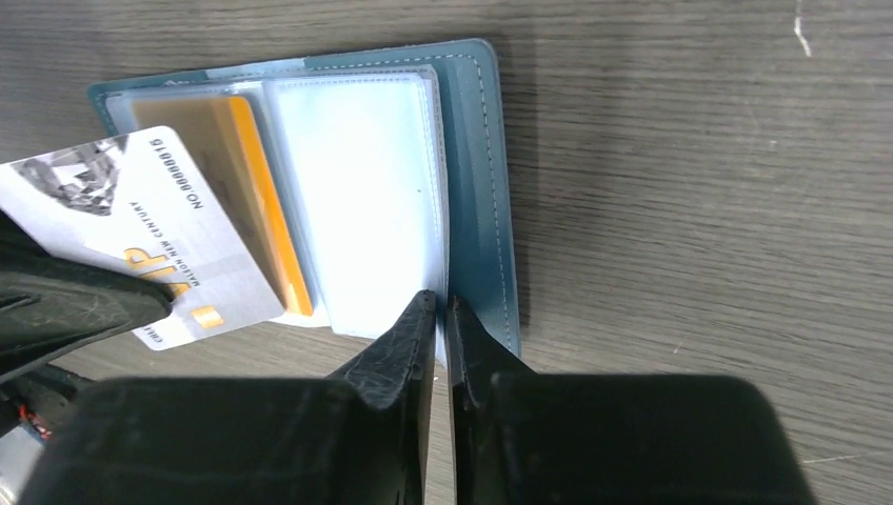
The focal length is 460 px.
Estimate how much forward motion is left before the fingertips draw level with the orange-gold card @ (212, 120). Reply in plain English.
Ignoring sideways offset, the orange-gold card @ (212, 120) is ahead of the fingertips along the approach axis by 4.7 cm.

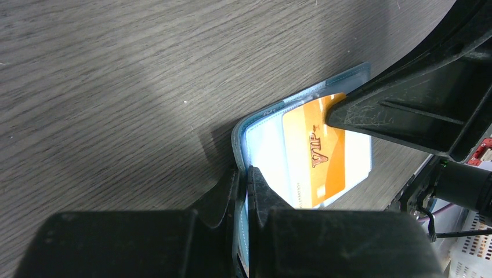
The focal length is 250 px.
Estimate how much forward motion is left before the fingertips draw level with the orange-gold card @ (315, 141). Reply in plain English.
Ignoring sideways offset, the orange-gold card @ (315, 141) is ahead of the fingertips along the approach axis by 3.2 cm.

